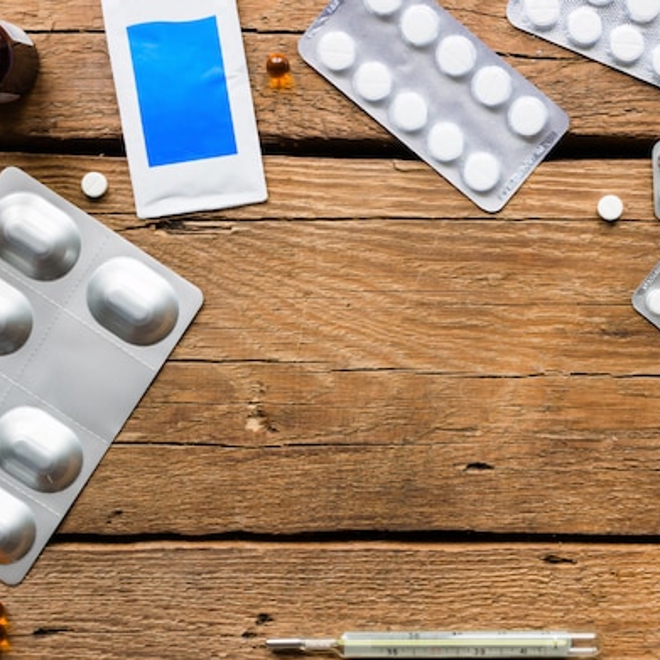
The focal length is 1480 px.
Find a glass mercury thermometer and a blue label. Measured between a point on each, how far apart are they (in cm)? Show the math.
Glass mercury thermometer: at (444, 645), depth ≈ 56.3 cm
Blue label: at (181, 91), depth ≈ 55.7 cm
Difference in the image plane ≈ 23.2 cm
Depth difference = 56.3 - 55.7 = 0.6 cm
Straight-line distance = √(difference in the image plane² + depth difference²) = √(23.2² + 0.6²) = 23.2 cm
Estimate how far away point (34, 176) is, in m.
0.562
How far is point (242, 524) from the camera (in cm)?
56.8
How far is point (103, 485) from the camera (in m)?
0.567
